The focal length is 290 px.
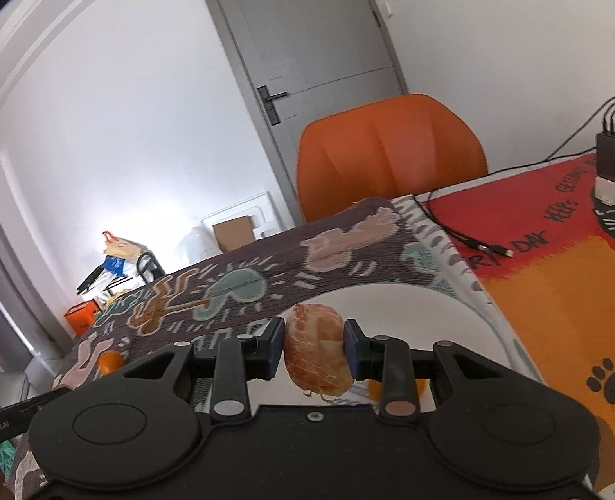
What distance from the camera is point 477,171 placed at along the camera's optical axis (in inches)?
23.41

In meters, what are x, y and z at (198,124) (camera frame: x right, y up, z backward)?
(-0.630, 0.721, -1.484)

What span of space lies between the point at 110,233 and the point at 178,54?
1290 millimetres

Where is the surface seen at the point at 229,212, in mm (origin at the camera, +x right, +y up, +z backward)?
(-472, 229, -1718)

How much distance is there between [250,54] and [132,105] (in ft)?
2.568

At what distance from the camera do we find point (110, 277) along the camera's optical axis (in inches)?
67.35

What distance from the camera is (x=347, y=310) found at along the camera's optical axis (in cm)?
23.9

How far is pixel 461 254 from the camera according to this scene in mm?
296

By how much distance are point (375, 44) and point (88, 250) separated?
2.424 m

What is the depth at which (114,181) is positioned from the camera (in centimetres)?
159.5

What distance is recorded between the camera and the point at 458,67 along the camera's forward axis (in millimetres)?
844

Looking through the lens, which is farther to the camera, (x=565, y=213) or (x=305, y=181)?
(x=305, y=181)

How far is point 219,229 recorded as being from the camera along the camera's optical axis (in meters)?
1.728

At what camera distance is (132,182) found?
1611 millimetres

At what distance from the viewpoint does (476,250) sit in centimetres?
29.1

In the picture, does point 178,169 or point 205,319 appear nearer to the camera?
point 205,319

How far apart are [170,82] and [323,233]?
1.552 metres

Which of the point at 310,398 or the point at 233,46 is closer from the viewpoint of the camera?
the point at 310,398

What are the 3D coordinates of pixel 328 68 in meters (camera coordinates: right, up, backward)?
(0.105, 0.991, -1.373)

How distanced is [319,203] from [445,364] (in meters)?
0.614

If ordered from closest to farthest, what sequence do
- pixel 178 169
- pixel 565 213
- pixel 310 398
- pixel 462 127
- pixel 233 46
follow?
1. pixel 310 398
2. pixel 565 213
3. pixel 462 127
4. pixel 233 46
5. pixel 178 169

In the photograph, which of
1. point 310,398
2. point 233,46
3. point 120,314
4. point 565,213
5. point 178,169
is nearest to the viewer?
point 310,398

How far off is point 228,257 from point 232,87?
4.291ft
